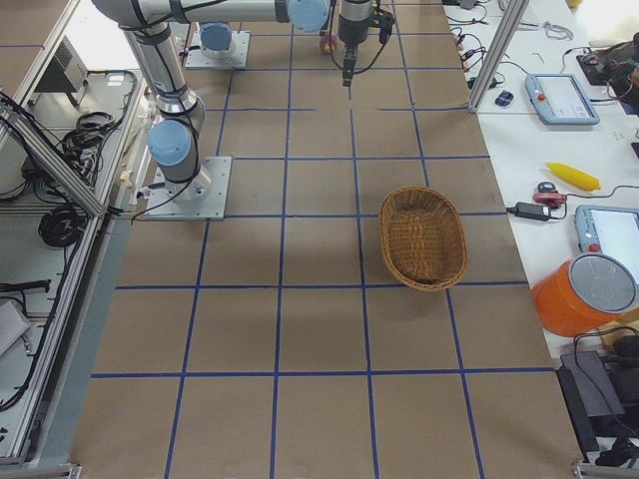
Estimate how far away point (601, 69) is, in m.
1.59
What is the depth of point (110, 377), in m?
0.94
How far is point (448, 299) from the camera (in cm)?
103.8
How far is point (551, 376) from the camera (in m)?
0.93
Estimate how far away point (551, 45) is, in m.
1.76
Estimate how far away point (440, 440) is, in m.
0.87
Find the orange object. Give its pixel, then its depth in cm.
(585, 293), 91.2 cm
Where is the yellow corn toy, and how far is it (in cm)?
(569, 176), 130.8 cm
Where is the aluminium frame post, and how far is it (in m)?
(511, 23), 1.100 m
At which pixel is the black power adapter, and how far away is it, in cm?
(522, 208), 125.9 cm
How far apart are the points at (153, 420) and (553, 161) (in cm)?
156.0
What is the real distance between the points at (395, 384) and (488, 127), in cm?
109.6
